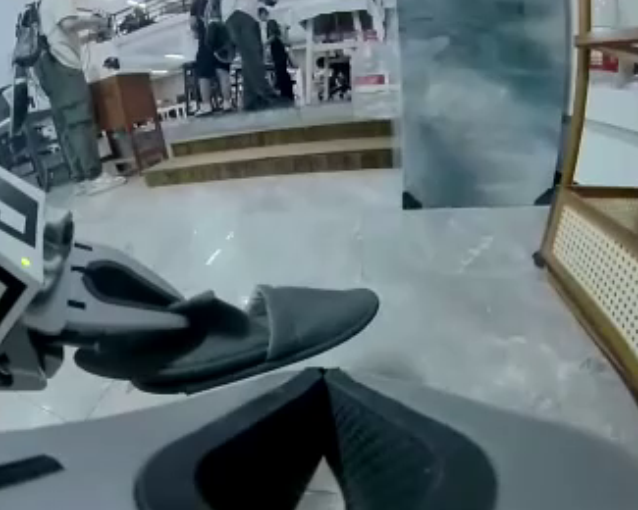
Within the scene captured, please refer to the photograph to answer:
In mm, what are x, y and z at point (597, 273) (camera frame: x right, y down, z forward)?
(444, 41, 368)

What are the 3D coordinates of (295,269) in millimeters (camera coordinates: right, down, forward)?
(-56, 36, 708)

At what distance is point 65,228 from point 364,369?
413 mm

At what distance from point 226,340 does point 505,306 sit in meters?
0.505

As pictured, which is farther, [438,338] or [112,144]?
[112,144]

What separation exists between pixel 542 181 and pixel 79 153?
2534mm

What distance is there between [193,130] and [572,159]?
2.293 metres

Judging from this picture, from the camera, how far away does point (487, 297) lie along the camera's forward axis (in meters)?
0.538

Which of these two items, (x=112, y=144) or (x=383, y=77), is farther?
(x=112, y=144)

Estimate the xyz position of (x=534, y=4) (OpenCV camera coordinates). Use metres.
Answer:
(0.612, -0.690, 0.542)

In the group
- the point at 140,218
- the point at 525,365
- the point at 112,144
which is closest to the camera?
the point at 525,365

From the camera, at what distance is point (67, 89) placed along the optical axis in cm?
132.4

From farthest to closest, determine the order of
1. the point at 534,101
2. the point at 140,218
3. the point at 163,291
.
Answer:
the point at 140,218 > the point at 534,101 > the point at 163,291

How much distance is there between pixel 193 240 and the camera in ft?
2.997

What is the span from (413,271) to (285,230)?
0.425 metres

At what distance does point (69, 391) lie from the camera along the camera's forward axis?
410 mm

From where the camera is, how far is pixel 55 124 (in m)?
1.469

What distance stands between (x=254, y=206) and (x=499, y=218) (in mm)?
867

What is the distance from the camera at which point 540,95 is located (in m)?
0.676

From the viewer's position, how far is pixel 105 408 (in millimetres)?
389

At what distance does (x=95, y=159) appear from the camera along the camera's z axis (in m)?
1.729

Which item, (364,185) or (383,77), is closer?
(364,185)

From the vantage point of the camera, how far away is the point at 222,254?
814 millimetres
